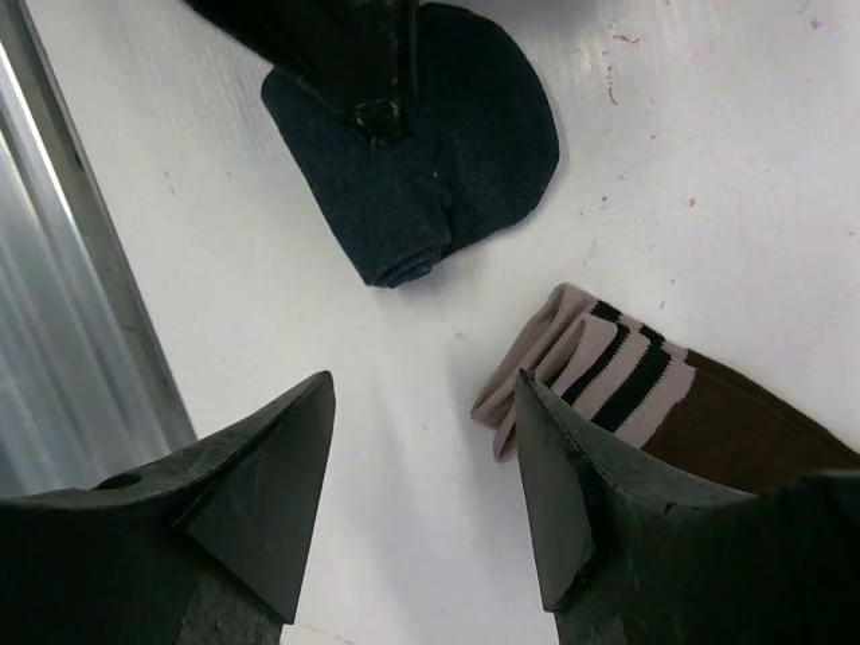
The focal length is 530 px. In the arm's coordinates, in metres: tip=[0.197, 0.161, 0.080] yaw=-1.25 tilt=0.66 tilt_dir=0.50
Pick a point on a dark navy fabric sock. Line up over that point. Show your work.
Dark navy fabric sock: at (473, 167)
Spot straight below the gripper: (454, 325)
Offset right in the image: about 0.008 m
Offset up in the image: about 0.063 m
Image right, in the arm's axes = (cos(yaw), sin(yaw)) = (cos(-1.25), sin(-1.25)) = (0.315, -0.949)
Image up, in the arm's axes = (-sin(yaw), cos(yaw)) = (0.949, 0.315)
Move = offset right * image right + offset up * image up = 0.008 * (0.315, -0.949) + 0.063 * (0.949, 0.315) = (0.062, 0.012) m
New position = tip + move = (0.197, 0.161) + (0.062, 0.012) = (0.259, 0.173) m
Length of the move = sqrt(0.062^2 + 0.012^2) = 0.063 m
Lined up to begin with (within 0.02 m)? 0.063 >= 0.02, so no
